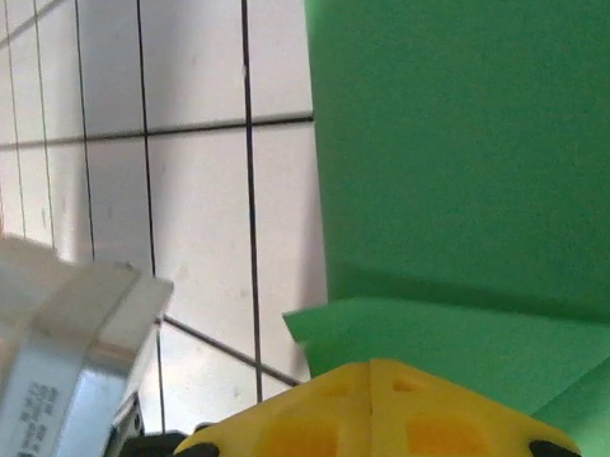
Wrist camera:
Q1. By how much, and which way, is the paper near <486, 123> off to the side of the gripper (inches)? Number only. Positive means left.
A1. -1.2

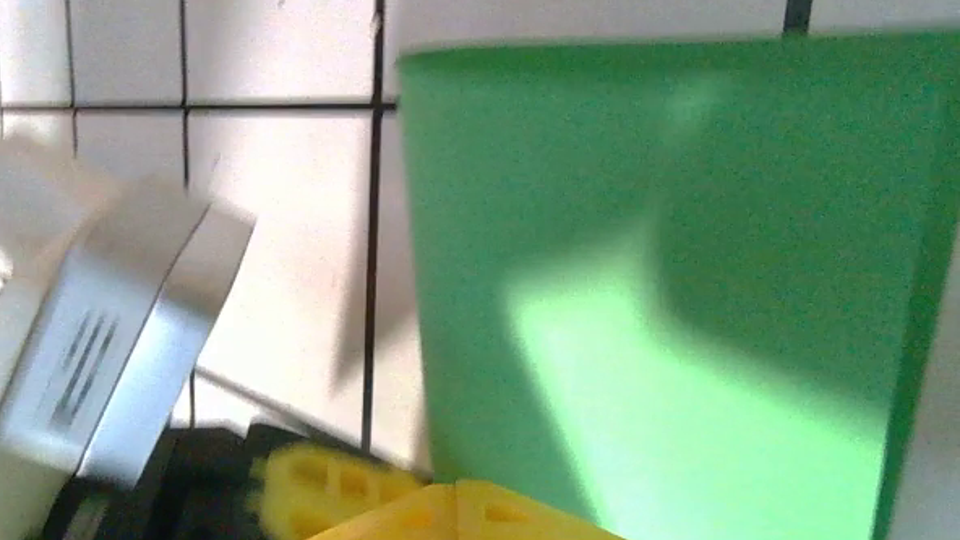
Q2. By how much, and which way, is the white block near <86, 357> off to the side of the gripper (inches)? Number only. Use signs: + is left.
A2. 2.2

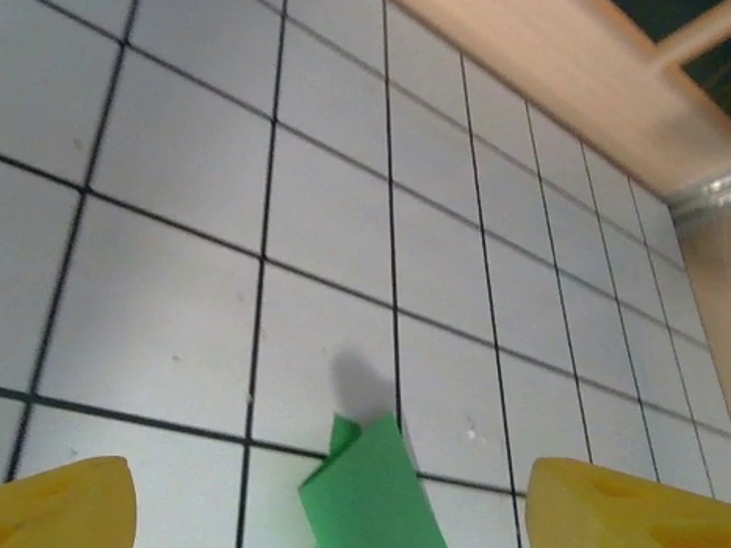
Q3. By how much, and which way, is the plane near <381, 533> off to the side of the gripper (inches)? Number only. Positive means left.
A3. -1.1

